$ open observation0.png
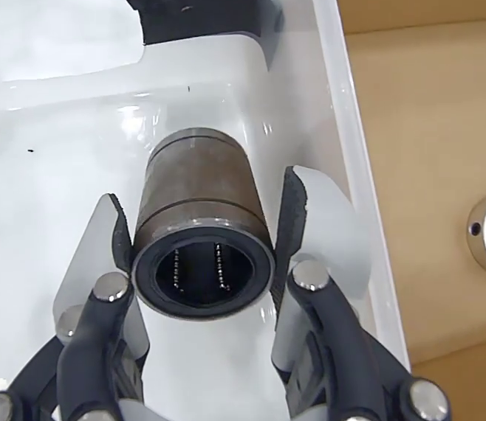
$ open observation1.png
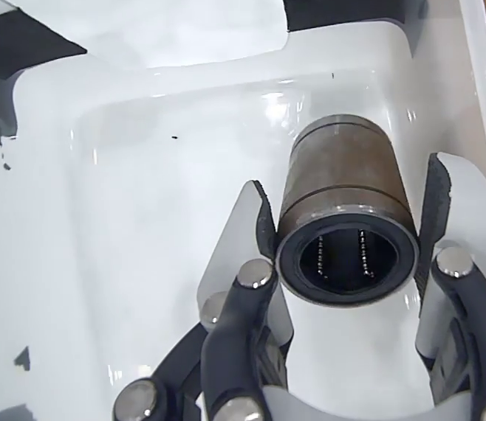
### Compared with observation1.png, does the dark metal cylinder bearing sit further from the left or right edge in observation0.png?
right

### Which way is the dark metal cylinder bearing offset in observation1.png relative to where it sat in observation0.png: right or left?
right

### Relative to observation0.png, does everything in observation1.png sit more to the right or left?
right

